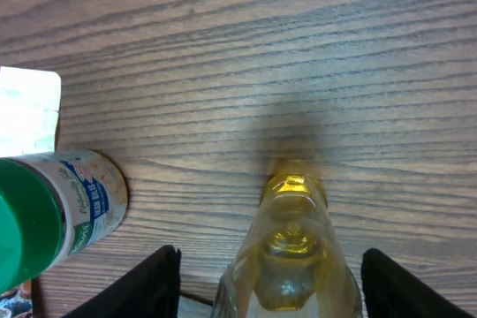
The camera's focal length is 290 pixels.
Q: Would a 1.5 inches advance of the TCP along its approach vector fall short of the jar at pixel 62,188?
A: Yes
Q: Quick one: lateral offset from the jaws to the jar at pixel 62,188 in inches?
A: Left 5 inches
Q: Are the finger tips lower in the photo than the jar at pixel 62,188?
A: Yes
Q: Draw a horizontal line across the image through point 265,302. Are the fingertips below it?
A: No
